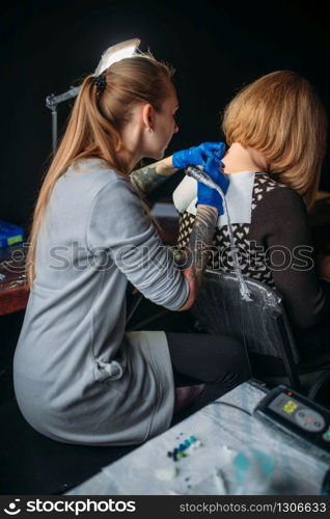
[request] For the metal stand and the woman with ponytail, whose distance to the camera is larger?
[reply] the metal stand
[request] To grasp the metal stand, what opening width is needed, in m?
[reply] roughly 0.03 m
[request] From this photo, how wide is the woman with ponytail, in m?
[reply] roughly 0.38 m
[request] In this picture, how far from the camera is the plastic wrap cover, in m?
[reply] roughly 1.77 m
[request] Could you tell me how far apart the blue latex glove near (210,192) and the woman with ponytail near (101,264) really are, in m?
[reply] roughly 0.37 m
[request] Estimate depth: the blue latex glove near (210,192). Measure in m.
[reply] roughly 1.80 m
